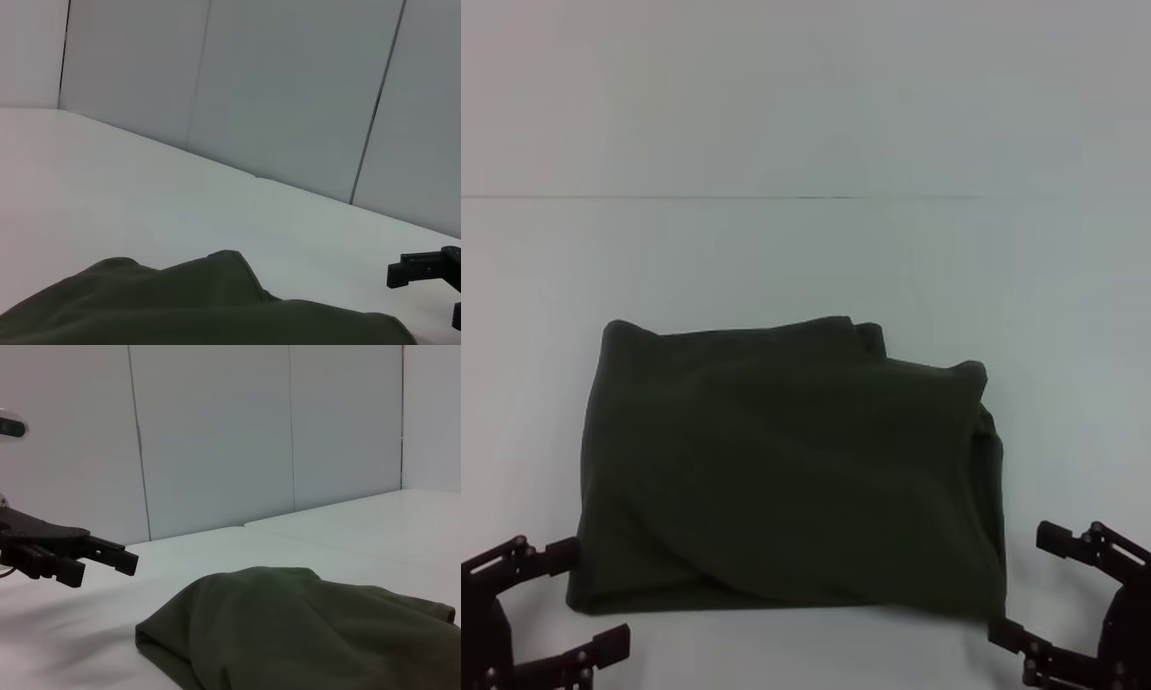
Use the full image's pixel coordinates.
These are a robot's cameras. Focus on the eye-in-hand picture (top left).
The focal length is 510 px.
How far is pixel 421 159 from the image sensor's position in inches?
33.99

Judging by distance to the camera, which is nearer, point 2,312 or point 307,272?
point 2,312

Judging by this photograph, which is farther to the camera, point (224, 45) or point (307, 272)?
point (224, 45)

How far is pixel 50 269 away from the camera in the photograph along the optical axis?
1.511ft

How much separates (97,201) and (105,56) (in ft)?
2.024

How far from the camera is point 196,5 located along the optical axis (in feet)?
3.462

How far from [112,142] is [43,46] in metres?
0.333

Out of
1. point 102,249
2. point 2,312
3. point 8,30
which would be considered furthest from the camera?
point 8,30

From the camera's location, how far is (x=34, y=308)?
381 mm

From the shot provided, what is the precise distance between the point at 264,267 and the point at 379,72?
474 mm

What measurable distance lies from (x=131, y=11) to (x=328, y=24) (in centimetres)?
45.7

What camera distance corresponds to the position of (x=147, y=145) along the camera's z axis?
3.532 feet

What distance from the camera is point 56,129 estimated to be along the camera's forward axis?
1.041 meters

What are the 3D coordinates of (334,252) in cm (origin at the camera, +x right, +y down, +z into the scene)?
(13.2, 10.3, 65.5)

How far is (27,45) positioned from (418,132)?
33.47 inches

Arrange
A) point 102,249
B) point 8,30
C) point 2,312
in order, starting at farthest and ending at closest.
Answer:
1. point 8,30
2. point 102,249
3. point 2,312

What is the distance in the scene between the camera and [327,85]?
0.931 meters

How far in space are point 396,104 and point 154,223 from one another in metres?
0.479

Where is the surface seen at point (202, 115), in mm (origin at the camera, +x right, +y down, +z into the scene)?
(-58, -120, 1080)

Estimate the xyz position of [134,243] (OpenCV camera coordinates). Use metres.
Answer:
(-0.104, 0.077, 0.555)

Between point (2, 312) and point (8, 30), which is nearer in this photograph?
point (2, 312)

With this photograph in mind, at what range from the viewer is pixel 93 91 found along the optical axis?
4.018ft

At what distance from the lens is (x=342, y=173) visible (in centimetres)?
93.6
